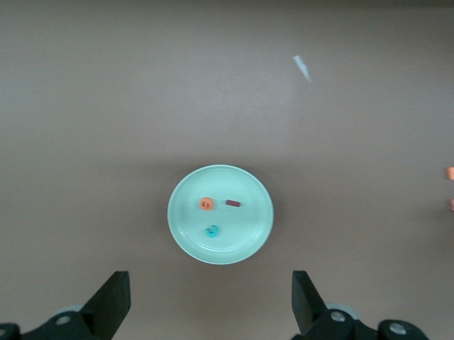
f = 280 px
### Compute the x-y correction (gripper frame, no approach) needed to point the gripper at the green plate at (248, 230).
48 mm right, then 84 mm down

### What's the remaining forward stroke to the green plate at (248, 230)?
373 mm

